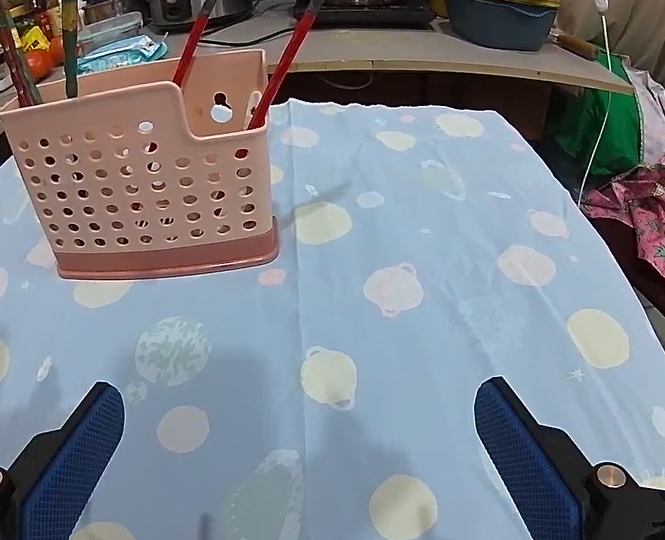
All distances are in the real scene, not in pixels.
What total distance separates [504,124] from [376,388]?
16.53 inches

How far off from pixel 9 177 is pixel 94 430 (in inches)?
19.86

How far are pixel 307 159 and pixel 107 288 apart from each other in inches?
9.13

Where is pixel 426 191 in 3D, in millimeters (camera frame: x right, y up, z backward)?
(87, 72, -391)

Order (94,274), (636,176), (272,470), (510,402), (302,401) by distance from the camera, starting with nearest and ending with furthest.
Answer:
(510,402) < (272,470) < (302,401) < (94,274) < (636,176)

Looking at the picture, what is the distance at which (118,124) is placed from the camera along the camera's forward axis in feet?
0.760

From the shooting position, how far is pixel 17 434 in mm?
209

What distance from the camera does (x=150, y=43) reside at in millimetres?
678

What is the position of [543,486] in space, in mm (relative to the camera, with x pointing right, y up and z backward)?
(44, -44, -74)

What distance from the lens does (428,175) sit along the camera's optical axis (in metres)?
0.411

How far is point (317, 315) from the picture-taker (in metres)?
0.285

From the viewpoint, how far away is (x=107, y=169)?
250 mm

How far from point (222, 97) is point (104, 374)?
21.0cm

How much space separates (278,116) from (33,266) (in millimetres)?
331

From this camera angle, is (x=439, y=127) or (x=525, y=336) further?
(x=439, y=127)

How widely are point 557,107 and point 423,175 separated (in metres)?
0.612

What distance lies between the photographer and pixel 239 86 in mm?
287

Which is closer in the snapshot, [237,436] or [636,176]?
[237,436]

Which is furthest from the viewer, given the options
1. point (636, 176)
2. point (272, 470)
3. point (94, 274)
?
point (636, 176)

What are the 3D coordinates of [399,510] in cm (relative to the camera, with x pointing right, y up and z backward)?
(3.5, -12.0, -19.3)

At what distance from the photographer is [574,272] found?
313 millimetres

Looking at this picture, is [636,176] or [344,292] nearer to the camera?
[344,292]

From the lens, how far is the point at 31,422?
0.216 m
